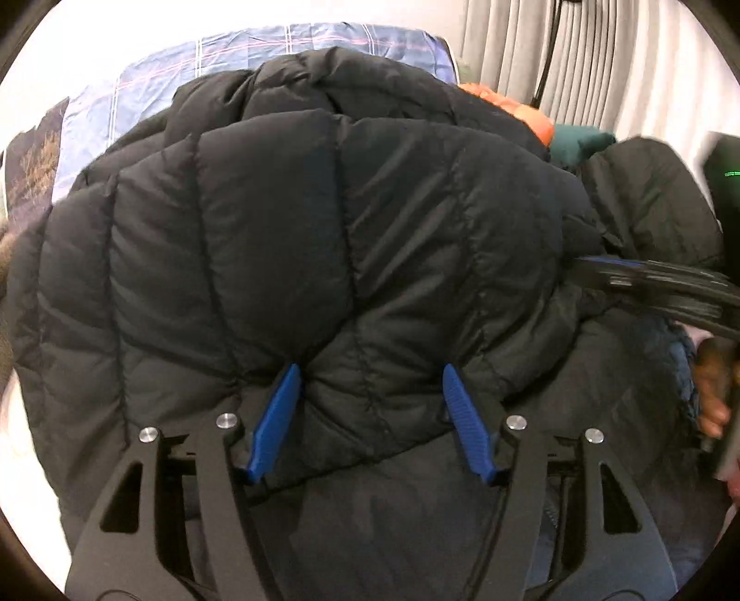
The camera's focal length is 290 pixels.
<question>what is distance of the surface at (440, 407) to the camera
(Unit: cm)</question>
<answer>12.3 centimetres.</answer>
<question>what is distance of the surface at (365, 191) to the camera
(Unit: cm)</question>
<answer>11.5 centimetres.</answer>
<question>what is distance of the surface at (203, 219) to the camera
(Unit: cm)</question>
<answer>10.2 centimetres.</answer>
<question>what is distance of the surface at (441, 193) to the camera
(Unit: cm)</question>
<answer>12.2 centimetres.</answer>
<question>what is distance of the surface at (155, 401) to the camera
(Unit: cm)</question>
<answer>10.3 centimetres.</answer>
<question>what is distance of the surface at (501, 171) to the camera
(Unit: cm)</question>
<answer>13.5 centimetres.</answer>
